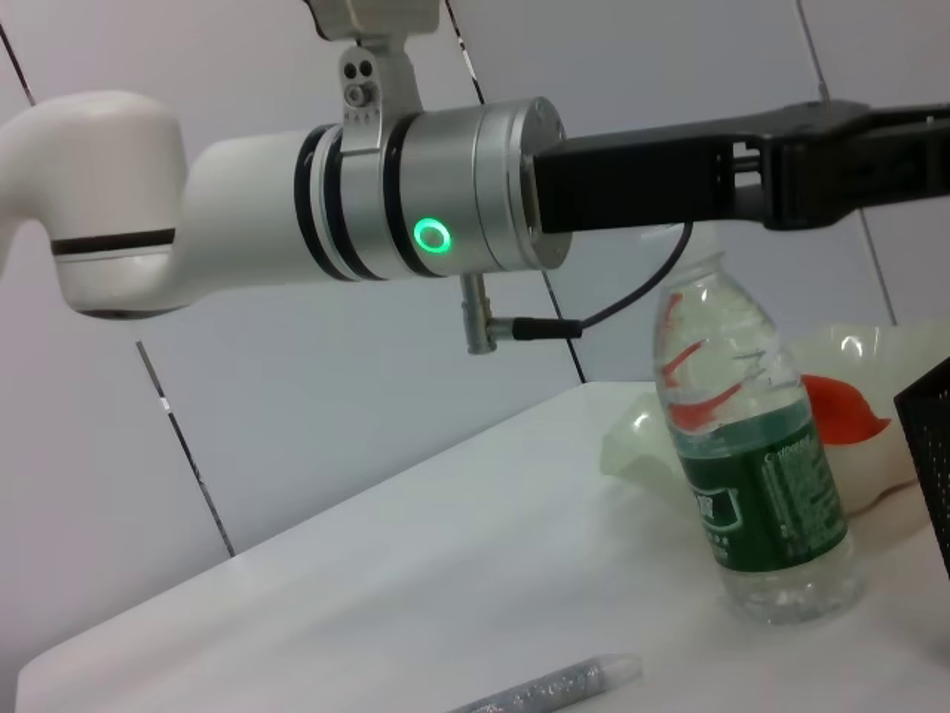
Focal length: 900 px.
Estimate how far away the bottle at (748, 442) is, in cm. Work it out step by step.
Physical span ≈ 16.4 cm
Edge pixels: (685, 251), (807, 618)
Span in the image = √((807 − 685)² + (618 − 251)²) = 387 px
Depth = focal length × physical span / span in the image = 900 × 16.4 / 387 = 38.1 cm
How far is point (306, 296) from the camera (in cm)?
86.5
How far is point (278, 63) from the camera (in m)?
0.851
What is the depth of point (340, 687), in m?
0.486
